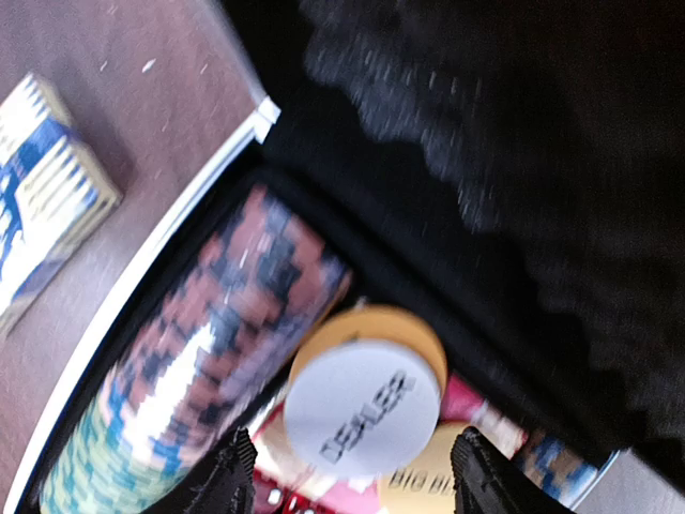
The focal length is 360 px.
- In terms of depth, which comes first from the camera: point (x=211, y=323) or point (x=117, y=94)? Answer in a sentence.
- For point (x=211, y=323) versus point (x=117, y=94), closer to the camera is point (x=211, y=323).
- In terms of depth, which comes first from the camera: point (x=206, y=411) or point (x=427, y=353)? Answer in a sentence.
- For point (x=206, y=411) versus point (x=427, y=353), closer to the camera is point (x=206, y=411).
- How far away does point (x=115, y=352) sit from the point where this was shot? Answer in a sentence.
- Point (x=115, y=352) has a depth from the camera of 9.4 centimeters.
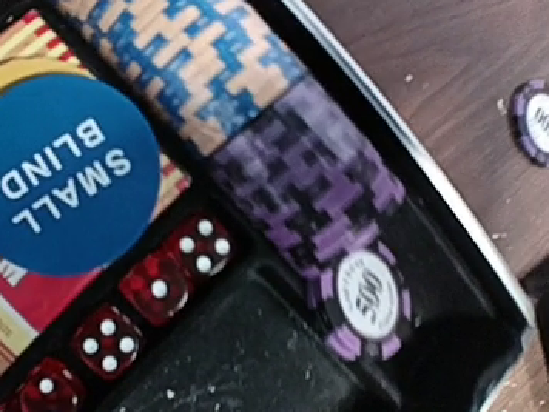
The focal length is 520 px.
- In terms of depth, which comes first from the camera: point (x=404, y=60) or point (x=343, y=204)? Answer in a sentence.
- For point (x=404, y=60) versus point (x=343, y=204), closer to the camera is point (x=343, y=204).
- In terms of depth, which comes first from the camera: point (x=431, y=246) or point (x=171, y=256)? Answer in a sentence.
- For point (x=431, y=246) versus point (x=171, y=256), closer to the camera is point (x=171, y=256).
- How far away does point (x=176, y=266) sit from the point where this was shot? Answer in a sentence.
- Point (x=176, y=266) has a depth from the camera of 13.7 centimeters.
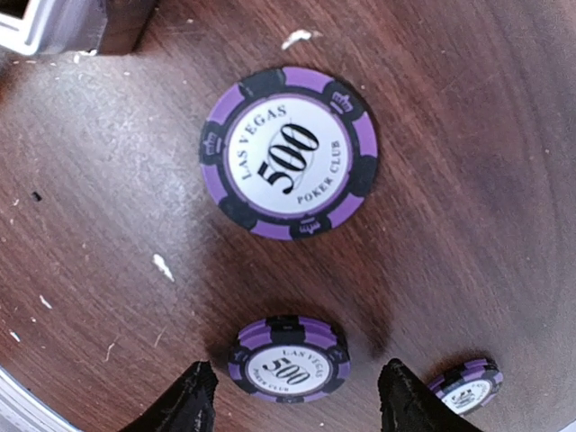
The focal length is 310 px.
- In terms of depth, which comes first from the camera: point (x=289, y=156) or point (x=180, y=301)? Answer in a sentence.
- For point (x=289, y=156) versus point (x=180, y=301), closer to the camera is point (x=289, y=156).
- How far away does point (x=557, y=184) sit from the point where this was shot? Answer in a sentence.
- Point (x=557, y=184) has a depth from the camera of 7.0 centimeters.
